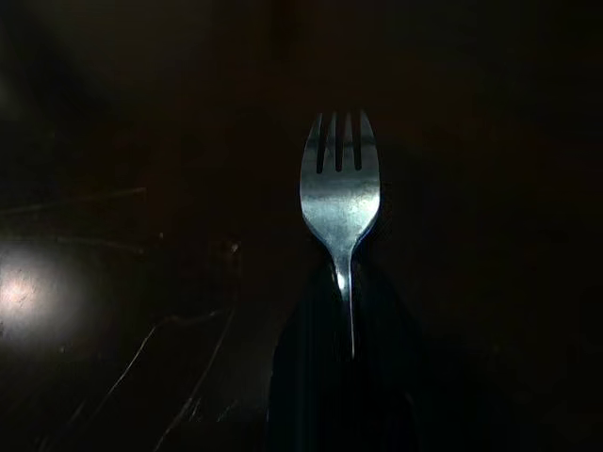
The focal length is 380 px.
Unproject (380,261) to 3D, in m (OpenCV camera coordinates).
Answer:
(0.024, 0.012, 0.117)

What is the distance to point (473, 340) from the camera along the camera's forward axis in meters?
0.10

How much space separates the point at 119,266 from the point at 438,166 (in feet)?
0.37

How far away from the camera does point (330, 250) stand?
10.4cm

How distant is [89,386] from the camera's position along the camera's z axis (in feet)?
0.35

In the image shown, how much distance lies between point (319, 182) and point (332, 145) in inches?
0.60

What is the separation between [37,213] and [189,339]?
81mm

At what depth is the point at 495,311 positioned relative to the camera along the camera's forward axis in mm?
106

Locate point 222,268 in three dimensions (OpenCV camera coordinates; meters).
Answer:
(-0.025, 0.015, 0.120)

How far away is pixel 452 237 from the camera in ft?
0.38

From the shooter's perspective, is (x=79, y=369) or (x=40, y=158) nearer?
(x=79, y=369)

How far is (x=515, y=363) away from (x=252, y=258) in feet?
0.26

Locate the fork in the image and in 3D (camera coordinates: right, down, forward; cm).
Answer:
[340, 184], at (1.1, -1.1, 11.2)

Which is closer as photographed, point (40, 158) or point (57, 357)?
point (57, 357)

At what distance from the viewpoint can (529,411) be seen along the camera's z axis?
0.10 metres

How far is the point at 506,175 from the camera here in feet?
0.41

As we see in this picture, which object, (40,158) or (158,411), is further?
(40,158)

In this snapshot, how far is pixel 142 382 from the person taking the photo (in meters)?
0.11
